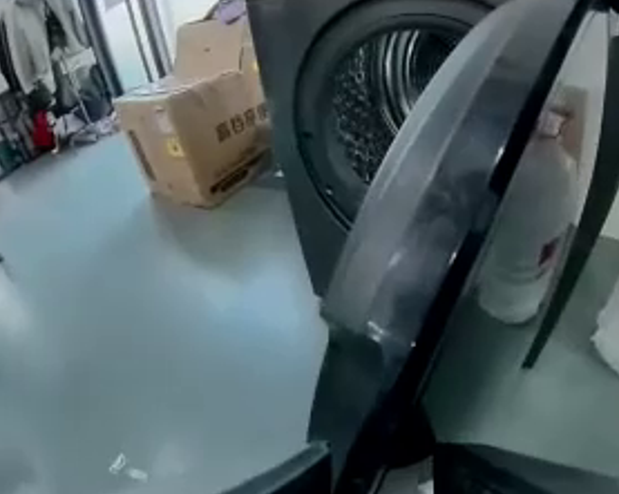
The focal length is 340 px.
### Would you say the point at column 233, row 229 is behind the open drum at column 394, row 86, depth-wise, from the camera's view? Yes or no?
yes

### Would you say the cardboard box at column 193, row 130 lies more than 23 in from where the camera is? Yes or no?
yes

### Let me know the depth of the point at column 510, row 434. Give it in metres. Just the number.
0.549

